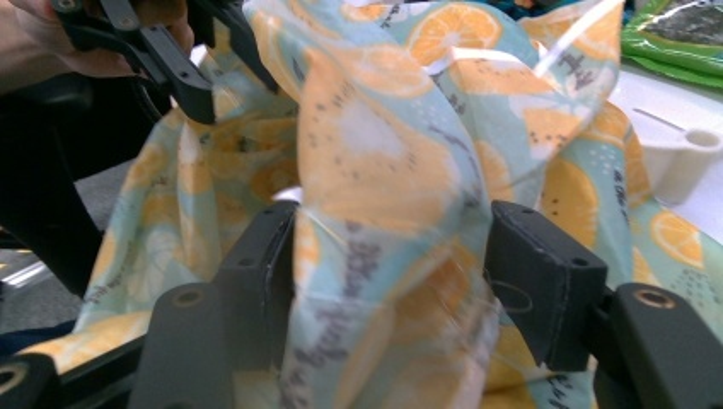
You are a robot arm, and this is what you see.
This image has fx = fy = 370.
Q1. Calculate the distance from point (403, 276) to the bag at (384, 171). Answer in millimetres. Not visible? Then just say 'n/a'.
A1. It's about 21 millimeters.

